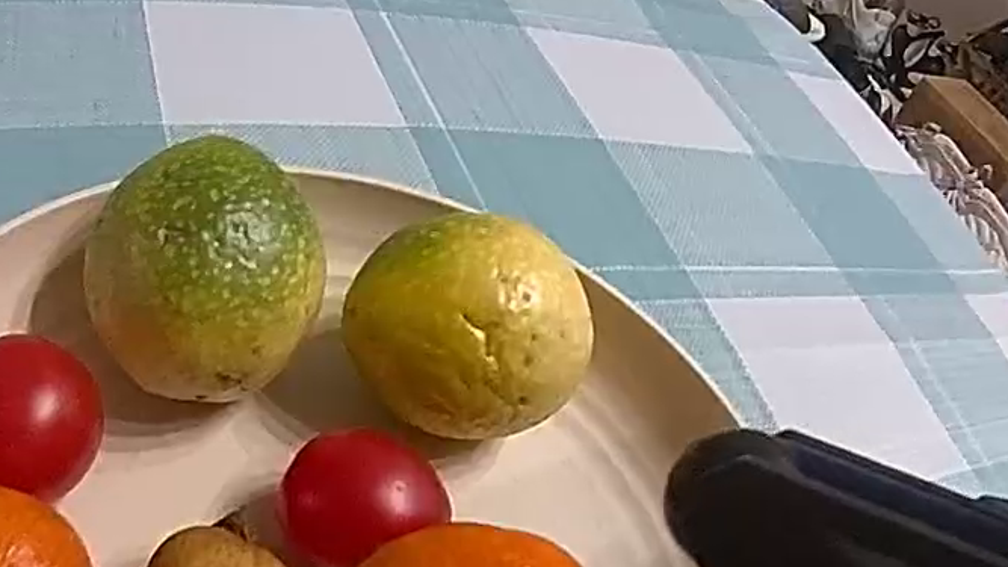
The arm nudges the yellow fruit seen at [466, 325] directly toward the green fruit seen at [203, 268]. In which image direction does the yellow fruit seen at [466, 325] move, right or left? left
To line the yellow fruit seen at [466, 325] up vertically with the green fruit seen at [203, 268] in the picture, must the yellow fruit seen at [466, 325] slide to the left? yes
